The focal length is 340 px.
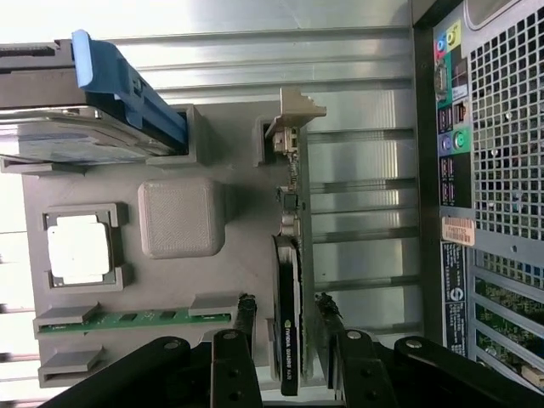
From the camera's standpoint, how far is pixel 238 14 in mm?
256

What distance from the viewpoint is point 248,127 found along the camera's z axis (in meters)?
0.255

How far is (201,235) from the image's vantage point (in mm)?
118

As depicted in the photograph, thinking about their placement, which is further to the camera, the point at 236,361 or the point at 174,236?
the point at 174,236

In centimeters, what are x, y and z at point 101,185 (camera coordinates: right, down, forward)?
(-12.8, -1.7, 25.1)

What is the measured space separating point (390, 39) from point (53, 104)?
245 mm

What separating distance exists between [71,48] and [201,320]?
0.185 m

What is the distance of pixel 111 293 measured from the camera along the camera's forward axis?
0.256 metres

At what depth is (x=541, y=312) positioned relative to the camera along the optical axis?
0.587 feet

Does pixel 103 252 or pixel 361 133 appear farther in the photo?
pixel 361 133

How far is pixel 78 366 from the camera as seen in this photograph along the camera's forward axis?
0.767 ft

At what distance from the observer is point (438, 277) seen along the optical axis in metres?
0.256

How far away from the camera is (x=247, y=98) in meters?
0.261

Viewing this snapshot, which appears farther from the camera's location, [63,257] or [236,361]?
[63,257]

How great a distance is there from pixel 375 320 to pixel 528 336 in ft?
0.339

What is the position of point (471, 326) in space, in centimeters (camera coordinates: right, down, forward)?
(15.3, 9.1, 25.4)

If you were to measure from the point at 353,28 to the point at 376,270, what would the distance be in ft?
0.630
